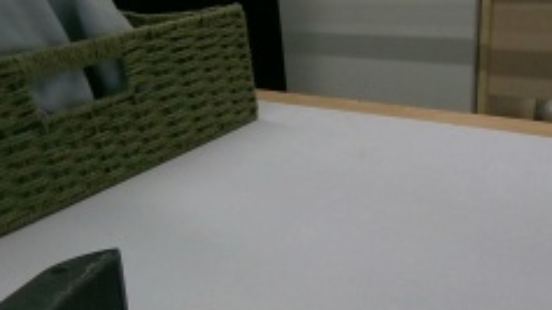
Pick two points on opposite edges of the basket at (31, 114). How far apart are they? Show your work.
True span: about 11.7 cm
Edge pixels: (16, 55), (57, 209)
Span in pixels = sqrt((57 - 16)^2 + (209 - 55)^2) = 159 px
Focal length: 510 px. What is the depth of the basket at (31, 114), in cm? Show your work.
Depth = focal length * true span / span in pixels = 510 * 11.7 / 159 = 37.5 cm
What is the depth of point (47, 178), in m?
0.396
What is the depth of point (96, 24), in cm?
41.4
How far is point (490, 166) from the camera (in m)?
0.406
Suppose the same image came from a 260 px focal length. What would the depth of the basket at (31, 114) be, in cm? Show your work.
Depth = focal length * true span / span in pixels = 260 * 11.7 / 159 = 19.1 cm
